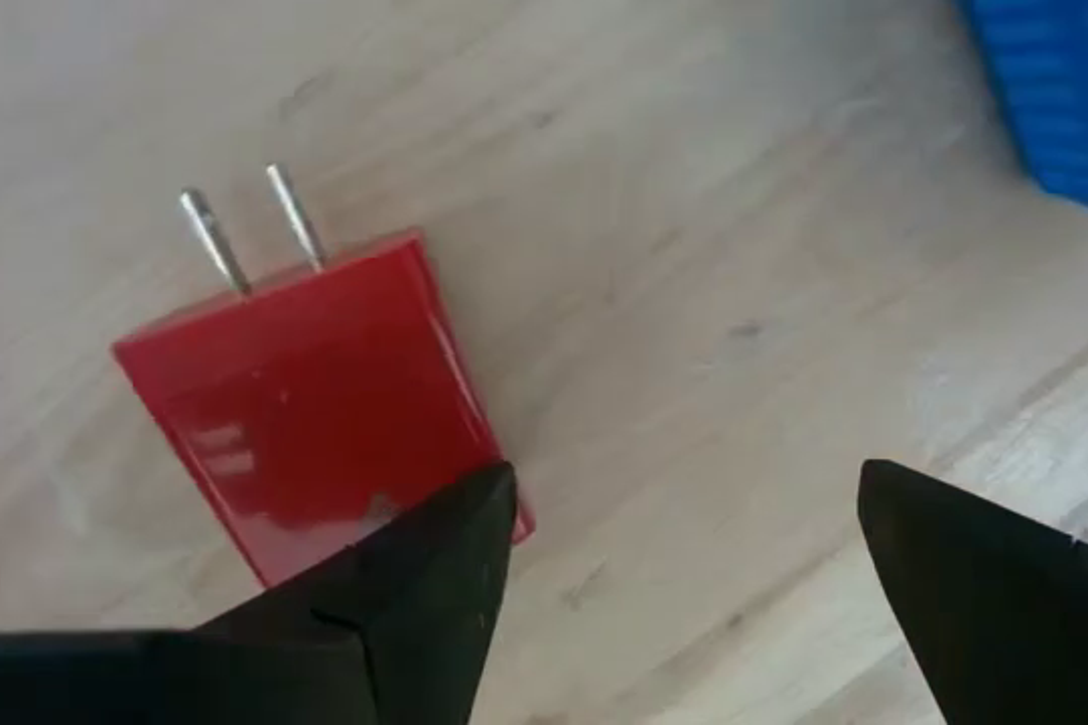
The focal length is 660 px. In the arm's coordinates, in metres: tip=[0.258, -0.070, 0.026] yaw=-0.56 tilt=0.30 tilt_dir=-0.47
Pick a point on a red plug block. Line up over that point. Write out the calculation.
Red plug block: at (301, 381)
Spot straight below the gripper: (618, 405)
Gap right in the picture: about -0.060 m
Gap up in the picture: about 0.015 m
Picture right, in the arm's axes = (cos(yaw), sin(yaw)) = (cos(-0.56), sin(-0.56)) = (0.847, -0.531)
Picture up, in the arm's axes = (-sin(yaw), cos(yaw)) = (0.531, 0.847)
Move = gap right * picture right + gap up * picture up = -0.060 * (0.847, -0.531) + 0.015 * (0.531, 0.847) = (-0.043, 0.045) m
Target = tip + move = (0.258, -0.070) + (-0.043, 0.045) = (0.215, -0.025) m
Length of the move = sqrt((-0.043)^2 + 0.045^2) = 0.062 m
Lined up before the move (within 0.02 m)? 0.062 >= 0.02, so no
